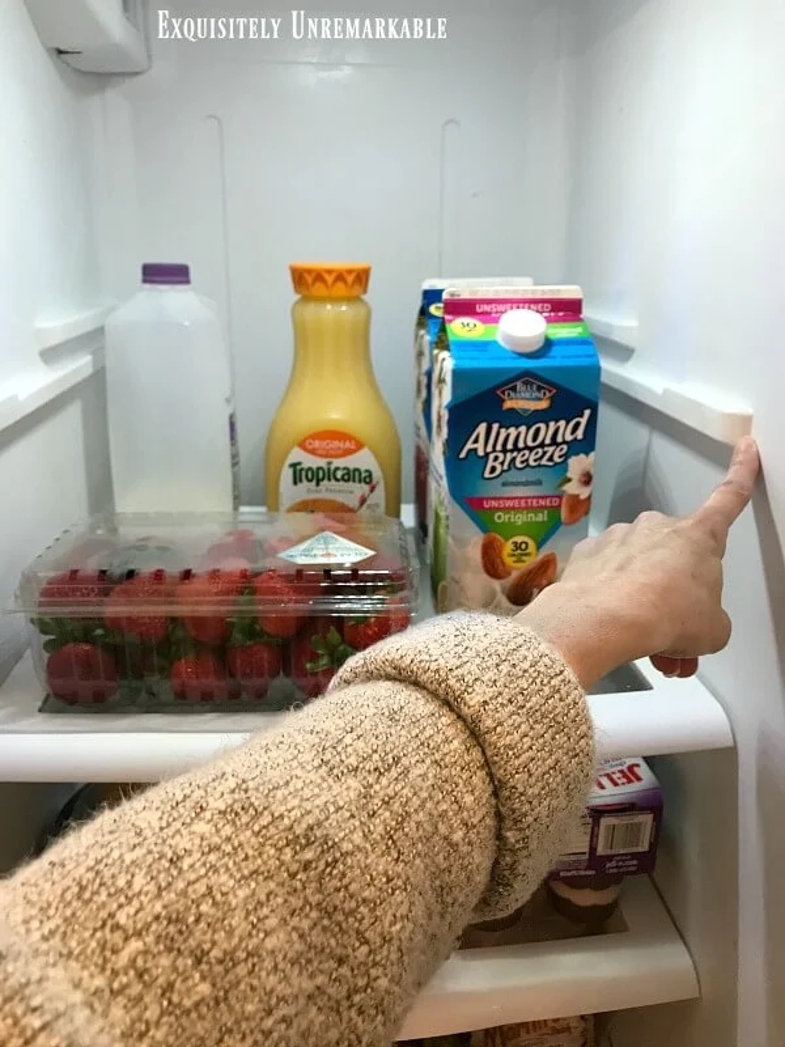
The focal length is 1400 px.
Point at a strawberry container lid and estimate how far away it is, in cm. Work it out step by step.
Location: (223, 567)
Endpoints: (22, 575), (415, 563)
Size in the image = √((415 - 22)² + (575 - 563)²) = 393 px
True size ≈ 24.3 cm
Depth = focal length · true size / size in the image = 1400 · 24.3 / 393 = 86.6 cm
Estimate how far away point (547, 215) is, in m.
1.151
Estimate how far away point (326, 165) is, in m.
1.122
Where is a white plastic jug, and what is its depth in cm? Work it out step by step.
Location: (169, 399)
Endpoints: (158, 266), (179, 509)
Size in the image = √((179 - 158)² + (509 - 266)²) = 244 px
True size ≈ 18.1 cm
Depth = focal length · true size / size in the image = 1400 · 18.1 / 244 = 103.9 cm
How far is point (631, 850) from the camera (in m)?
0.896
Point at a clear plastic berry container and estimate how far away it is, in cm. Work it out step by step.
Location: (212, 607)
Endpoints: (32, 631), (416, 584)
Size in the image = √((416 - 32)² + (631 - 584)²) = 387 px
True size ≈ 23.3 cm
Depth = focal length · true size / size in the image = 1400 · 23.3 / 387 = 84.3 cm
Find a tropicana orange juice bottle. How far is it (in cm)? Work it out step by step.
Location: (332, 406)
Endpoints: (330, 265), (335, 511)
Size in the image = √((335 - 330)² + (511 - 265)²) = 246 px
True size ≈ 17.8 cm
Depth = focal length · true size / size in the image = 1400 · 17.8 / 246 = 101.3 cm
